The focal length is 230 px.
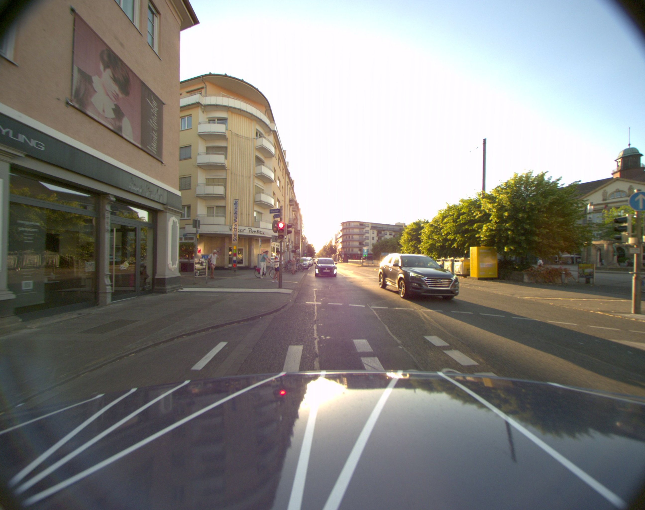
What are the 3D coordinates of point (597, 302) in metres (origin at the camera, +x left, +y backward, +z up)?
(-11.02, -9.11, -1.83)

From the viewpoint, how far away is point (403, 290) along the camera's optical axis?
8168mm

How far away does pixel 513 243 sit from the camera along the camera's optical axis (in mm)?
15248

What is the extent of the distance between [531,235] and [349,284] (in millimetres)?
11850

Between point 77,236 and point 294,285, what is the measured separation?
9578 millimetres

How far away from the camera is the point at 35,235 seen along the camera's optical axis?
473cm

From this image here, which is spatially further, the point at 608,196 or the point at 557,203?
the point at 608,196

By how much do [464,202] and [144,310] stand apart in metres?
22.8

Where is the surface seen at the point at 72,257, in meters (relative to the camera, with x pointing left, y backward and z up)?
(10.46, -9.44, 0.02)

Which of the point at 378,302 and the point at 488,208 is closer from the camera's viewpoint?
the point at 378,302

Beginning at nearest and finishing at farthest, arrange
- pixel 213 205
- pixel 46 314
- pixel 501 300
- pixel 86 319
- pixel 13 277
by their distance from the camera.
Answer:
pixel 13 277 < pixel 86 319 < pixel 46 314 < pixel 501 300 < pixel 213 205

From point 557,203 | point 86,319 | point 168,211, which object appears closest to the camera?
point 86,319

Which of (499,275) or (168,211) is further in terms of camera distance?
(499,275)

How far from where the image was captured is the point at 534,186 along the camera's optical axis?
15639mm

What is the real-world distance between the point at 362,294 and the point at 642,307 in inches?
394

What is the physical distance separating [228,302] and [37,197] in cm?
532

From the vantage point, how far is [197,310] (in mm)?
6639

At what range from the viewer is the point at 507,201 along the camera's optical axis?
1414 centimetres

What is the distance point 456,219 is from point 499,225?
4780 millimetres

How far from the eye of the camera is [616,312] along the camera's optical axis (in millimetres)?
7638

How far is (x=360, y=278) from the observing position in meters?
17.5

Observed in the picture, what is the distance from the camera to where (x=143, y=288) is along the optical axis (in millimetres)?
7693

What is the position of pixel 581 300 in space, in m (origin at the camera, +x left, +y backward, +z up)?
(-10.93, -9.60, -1.82)
